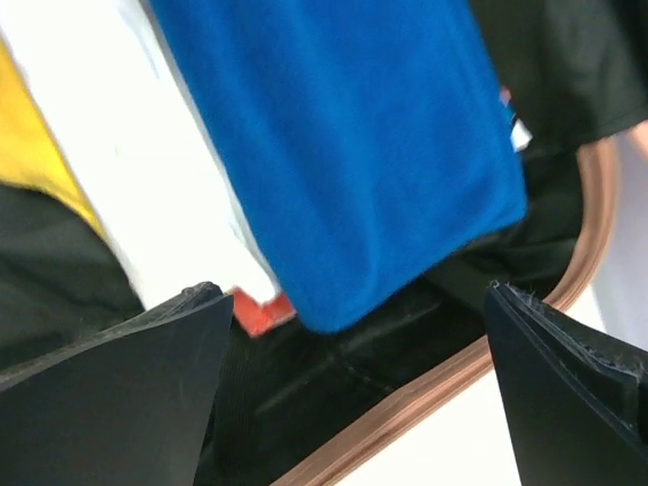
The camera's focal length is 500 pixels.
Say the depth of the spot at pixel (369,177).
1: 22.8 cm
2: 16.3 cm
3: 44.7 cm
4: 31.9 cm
1
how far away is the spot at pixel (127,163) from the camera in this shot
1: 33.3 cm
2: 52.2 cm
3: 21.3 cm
3
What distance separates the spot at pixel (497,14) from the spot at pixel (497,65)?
3.2 cm
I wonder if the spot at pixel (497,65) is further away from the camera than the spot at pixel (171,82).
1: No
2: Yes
2
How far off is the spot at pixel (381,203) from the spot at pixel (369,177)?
1.3 cm
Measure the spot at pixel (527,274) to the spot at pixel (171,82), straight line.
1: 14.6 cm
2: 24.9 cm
2
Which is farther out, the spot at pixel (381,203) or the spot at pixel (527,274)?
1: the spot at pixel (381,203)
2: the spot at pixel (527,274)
2
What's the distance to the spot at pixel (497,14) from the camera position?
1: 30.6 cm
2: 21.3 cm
1
